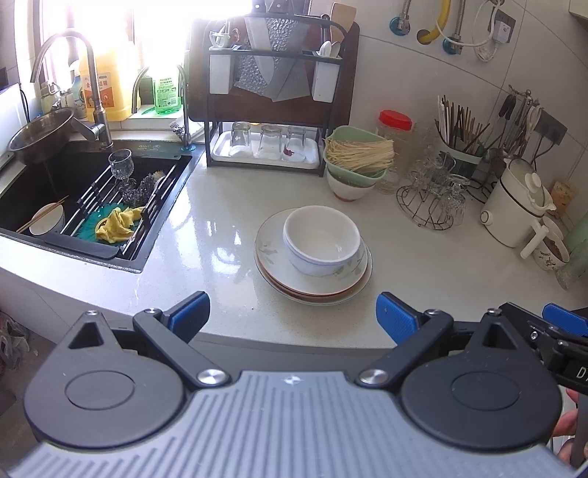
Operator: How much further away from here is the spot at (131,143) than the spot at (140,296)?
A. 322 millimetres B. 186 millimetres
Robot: A
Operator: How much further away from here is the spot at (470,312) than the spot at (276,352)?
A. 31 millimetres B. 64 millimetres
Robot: B
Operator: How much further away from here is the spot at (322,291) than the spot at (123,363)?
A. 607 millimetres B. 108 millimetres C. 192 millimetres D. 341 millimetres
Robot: D
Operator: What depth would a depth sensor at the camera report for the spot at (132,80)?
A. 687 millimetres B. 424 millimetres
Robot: A
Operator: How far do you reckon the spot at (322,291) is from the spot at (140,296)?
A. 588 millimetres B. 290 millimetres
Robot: B
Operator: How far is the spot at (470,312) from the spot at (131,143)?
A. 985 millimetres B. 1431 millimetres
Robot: A
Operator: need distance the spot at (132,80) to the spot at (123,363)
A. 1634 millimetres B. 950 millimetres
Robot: B
